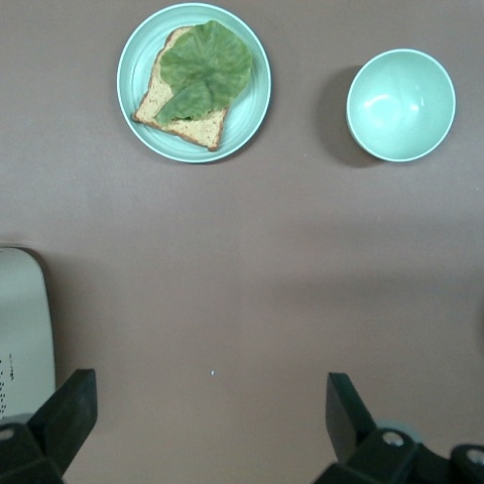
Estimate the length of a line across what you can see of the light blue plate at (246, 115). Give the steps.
Actual size ≈ 20.0 cm
Opposite edges: (117, 83), (270, 83)
Size in pixels = 270 - 117 = 153 px
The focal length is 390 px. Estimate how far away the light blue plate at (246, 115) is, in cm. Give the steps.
Depth = focal length * actual size / size in pixels = 390 * 20.0 / 153 = 51.0 cm
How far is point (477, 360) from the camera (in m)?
0.58
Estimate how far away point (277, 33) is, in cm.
52.0
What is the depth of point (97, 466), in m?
0.59
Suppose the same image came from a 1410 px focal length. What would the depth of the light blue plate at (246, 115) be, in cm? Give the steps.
Depth = focal length * actual size / size in pixels = 1410 * 20.0 / 153 = 184.3 cm
